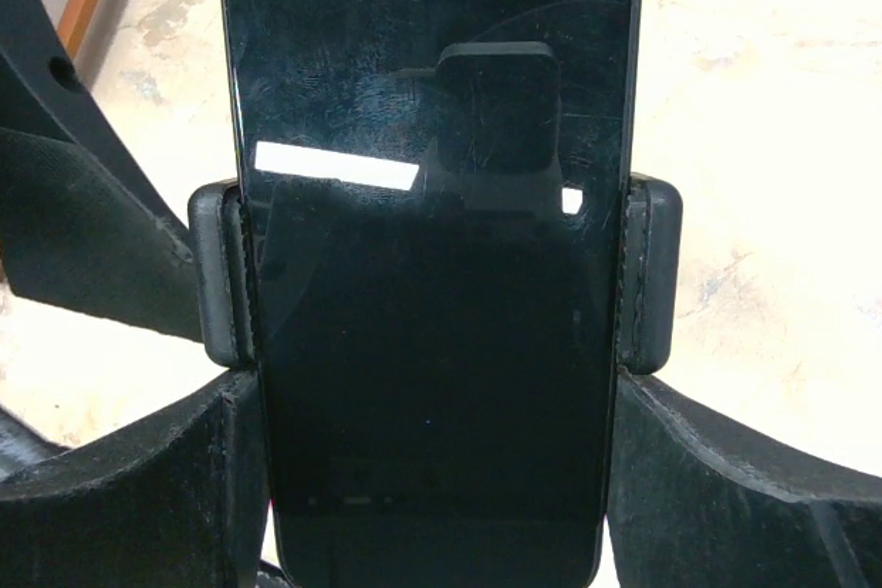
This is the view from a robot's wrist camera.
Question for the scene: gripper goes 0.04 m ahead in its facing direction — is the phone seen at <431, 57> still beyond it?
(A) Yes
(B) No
(B)

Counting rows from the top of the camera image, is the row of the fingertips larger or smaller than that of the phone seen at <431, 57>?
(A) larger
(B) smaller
(A)

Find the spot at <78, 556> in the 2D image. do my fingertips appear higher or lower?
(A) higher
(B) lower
(A)

